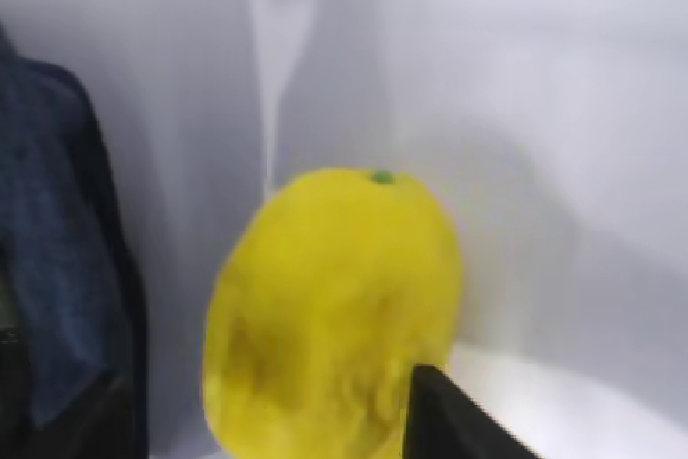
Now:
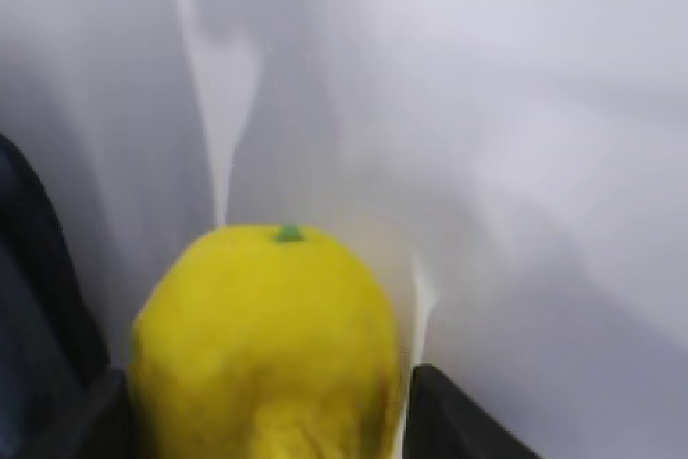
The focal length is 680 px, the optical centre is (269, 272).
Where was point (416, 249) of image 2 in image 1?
[458, 192]
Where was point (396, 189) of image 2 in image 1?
[443, 136]
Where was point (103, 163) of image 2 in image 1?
[154, 113]
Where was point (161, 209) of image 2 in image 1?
[210, 157]
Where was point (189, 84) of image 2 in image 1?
[246, 37]
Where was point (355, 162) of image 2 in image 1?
[404, 110]
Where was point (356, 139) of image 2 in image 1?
[407, 89]
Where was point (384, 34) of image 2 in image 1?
out of view
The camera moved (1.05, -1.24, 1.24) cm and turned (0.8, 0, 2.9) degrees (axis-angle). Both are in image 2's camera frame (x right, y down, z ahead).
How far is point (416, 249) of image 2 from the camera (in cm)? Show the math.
Same point in image 1: (458, 192)
Lens distortion: small
Without the rotation = (458, 192) rotated by (-0.8, 0, -2.9) degrees = (454, 192)
Shift in y = 192 − 249 = -57 px
Pixels from centre = 192 − 272 = -80 px
Depth = (focal length × move down − pixels from centre × move ahead) ÷ shift = (680 × (-1.24) − (-80) × 1.24) ÷ (-57) = (-843.2 − (-99.2)) ÷ (-57) = -744 ÷ (-57) = 13.1 cm
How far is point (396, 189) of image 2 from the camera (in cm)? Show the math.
Same point in image 1: (443, 136)
Lens distortion: small
Without the rotation = (443, 136) rotated by (-0.8, 0, -2.9) degrees = (436, 137)
Shift in y = 137 − 189 = -52 px
Pixels from centre = 137 − 272 = -135 px
Depth = (focal length × move down − pixels from centre × move ahead) ÷ shift = (680 × (-1.24) − (-135) × 1.24) ÷ (-52) = (-843.2 − (-167.4)) ÷ (-52) = -675.8 ÷ (-52) = 13.0 cm
